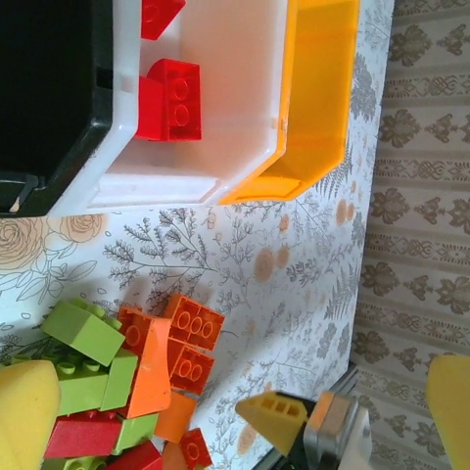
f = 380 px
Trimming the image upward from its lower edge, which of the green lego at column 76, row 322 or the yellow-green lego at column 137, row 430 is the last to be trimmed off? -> The green lego.
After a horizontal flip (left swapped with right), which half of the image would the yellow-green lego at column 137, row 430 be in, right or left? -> Right.
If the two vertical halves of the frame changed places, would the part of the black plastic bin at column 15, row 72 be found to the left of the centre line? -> No.
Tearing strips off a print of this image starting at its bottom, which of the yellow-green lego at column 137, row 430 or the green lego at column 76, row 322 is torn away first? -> The yellow-green lego.
